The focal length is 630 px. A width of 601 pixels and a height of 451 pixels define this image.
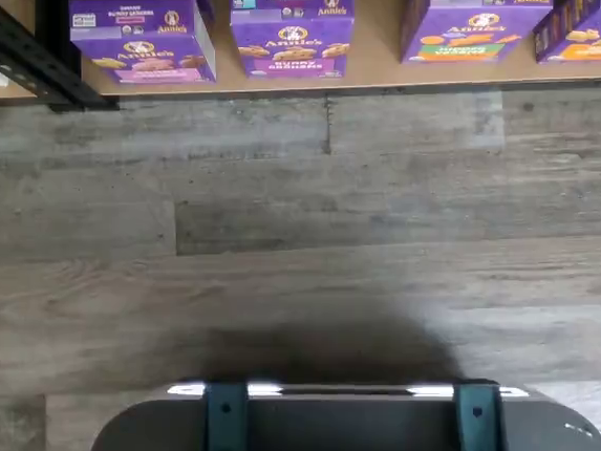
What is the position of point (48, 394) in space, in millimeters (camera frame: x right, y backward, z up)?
(-370, -934, -249)

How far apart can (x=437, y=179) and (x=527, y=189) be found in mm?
133

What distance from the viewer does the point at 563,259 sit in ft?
3.094

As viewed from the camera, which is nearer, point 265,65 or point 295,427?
point 295,427

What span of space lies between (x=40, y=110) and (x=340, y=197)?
48.0cm

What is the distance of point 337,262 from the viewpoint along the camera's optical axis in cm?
94.5

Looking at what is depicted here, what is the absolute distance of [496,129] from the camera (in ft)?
3.156

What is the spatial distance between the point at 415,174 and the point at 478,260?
0.519 feet

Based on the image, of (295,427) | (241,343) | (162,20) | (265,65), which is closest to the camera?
(295,427)

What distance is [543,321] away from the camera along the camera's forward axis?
935mm

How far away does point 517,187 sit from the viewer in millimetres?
953

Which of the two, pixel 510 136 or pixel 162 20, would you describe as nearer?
pixel 162 20

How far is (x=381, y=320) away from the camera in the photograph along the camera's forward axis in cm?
93.7

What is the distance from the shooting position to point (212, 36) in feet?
2.967

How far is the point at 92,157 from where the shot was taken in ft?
3.173

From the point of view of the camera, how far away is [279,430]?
595mm

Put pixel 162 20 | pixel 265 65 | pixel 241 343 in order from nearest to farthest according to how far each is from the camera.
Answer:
pixel 162 20, pixel 265 65, pixel 241 343

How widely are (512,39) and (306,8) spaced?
0.912 ft

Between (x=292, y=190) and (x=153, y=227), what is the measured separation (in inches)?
8.54

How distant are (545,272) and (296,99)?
0.454 m

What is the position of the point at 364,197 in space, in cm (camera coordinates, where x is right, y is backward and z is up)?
(9.7, -95.4, 4.2)

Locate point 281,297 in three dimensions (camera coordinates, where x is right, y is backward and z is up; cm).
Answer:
(-2.8, -94.2, -10.7)
